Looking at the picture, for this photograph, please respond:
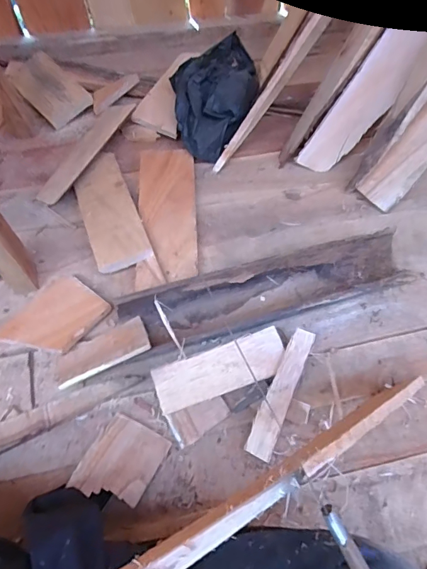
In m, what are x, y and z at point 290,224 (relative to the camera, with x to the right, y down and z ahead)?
(0.131, -0.102, 0.750)

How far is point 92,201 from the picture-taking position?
73.0 centimetres

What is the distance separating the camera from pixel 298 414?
1.879 feet

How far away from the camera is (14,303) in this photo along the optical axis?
0.66 metres

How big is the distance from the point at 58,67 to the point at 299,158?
1.656 feet

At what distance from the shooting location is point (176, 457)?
1.820ft

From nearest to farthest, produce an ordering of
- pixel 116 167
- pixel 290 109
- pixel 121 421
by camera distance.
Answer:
pixel 121 421 → pixel 116 167 → pixel 290 109

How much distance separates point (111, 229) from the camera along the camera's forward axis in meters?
0.70

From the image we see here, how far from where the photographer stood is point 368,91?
0.72 meters

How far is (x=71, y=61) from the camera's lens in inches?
36.29

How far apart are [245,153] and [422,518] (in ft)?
2.05

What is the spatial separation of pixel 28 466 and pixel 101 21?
0.88 metres

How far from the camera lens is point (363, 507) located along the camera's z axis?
0.53 meters

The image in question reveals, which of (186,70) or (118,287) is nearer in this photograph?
(118,287)

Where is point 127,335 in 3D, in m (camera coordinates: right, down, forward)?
(-0.118, 0.070, 0.604)

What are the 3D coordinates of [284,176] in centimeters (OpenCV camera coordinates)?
(12.9, -19.6, 80.2)

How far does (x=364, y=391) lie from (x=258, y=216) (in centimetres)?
33.3

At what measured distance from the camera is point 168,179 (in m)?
0.76

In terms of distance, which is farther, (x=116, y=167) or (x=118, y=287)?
(x=116, y=167)

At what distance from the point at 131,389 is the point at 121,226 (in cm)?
25.6

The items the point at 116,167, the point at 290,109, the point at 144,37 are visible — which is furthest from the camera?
the point at 144,37

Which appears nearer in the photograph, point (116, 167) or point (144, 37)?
point (116, 167)

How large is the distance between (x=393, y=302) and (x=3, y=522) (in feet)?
1.97
